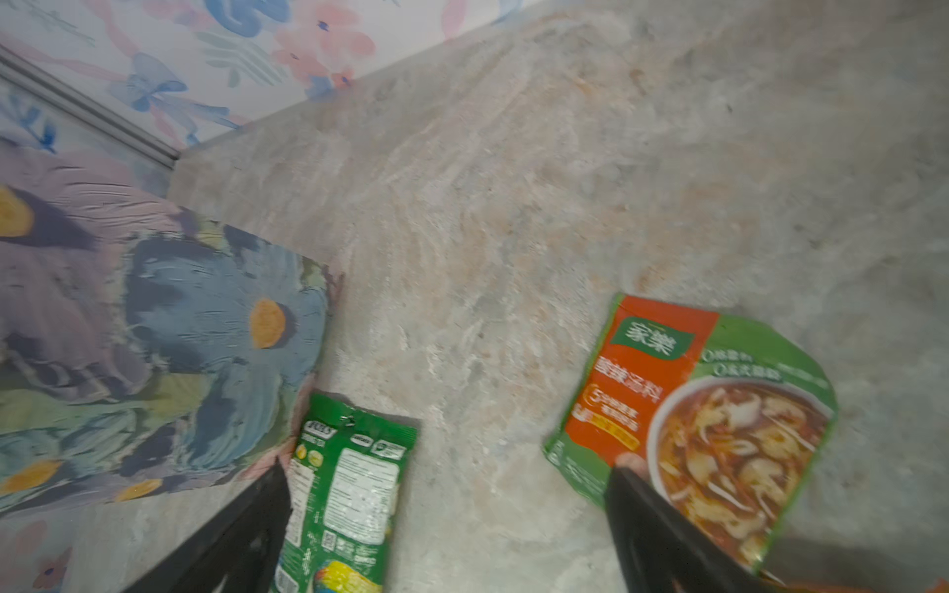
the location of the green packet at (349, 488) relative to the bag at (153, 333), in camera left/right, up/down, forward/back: 0.073 m to the right, 0.133 m down and 0.104 m forward
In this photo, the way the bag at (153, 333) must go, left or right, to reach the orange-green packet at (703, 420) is right.
